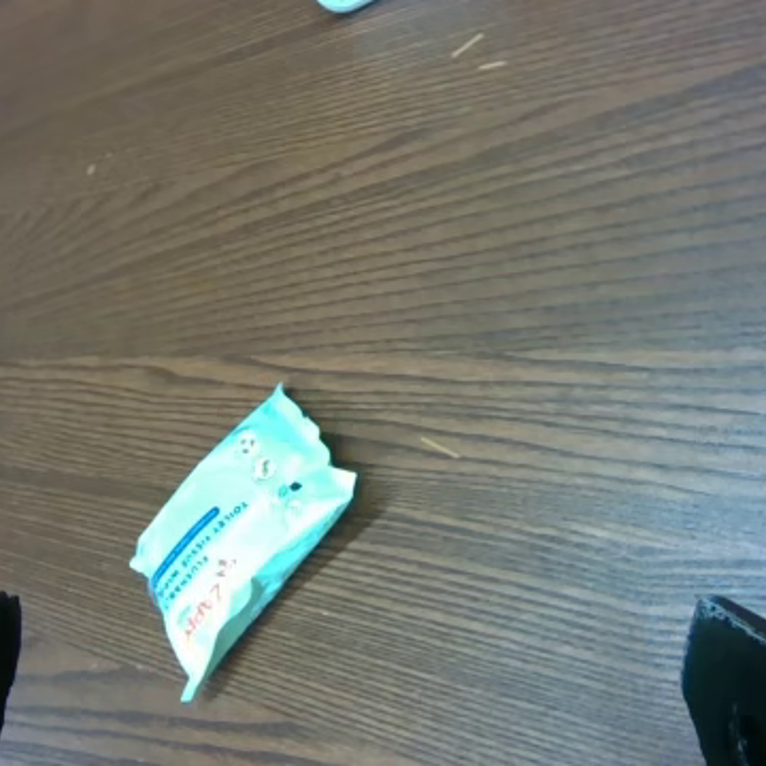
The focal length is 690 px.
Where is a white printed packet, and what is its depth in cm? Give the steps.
Pixel: (260, 498)
Opposite edges: (164, 619), (318, 429)
Apparent size = √((318 − 164)² + (619 − 429)²) = 245 px
True size ≈ 10.8 cm
Depth = focal length × true size / apparent size = 690 × 10.8 / 245 = 30.4 cm
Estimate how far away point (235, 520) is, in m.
0.303
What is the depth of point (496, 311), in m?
0.300
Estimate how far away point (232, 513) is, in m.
0.305
